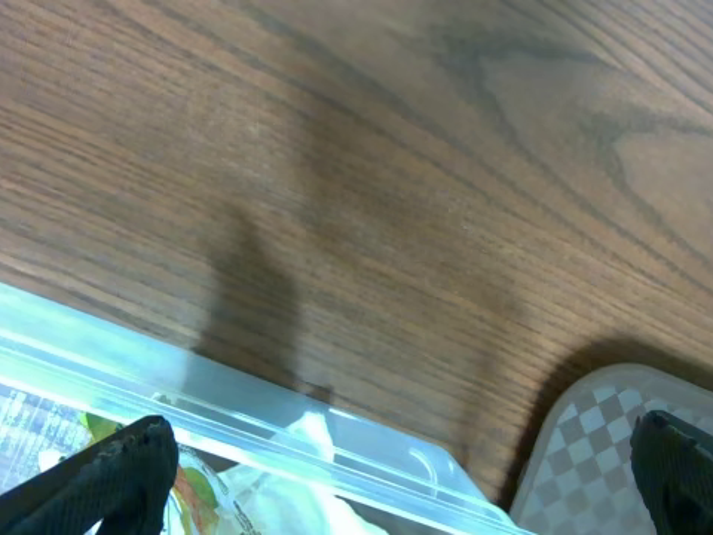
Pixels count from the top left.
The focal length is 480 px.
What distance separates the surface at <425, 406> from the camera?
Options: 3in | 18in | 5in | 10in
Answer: 10in
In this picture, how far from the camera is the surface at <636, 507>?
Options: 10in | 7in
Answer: 10in
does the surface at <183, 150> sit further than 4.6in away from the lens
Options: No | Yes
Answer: Yes
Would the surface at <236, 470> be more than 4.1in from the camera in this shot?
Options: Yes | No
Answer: Yes
